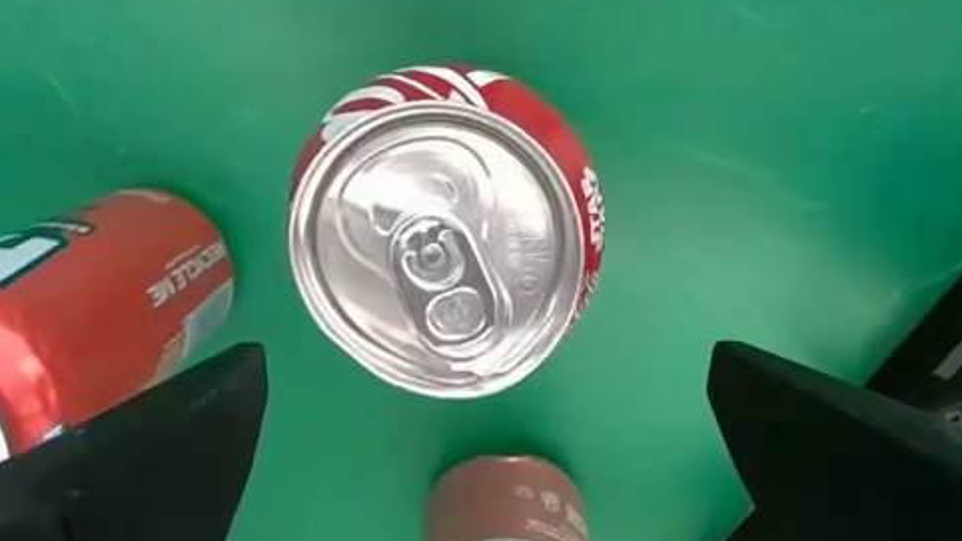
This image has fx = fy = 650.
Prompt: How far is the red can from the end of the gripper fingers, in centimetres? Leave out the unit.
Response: 2.7

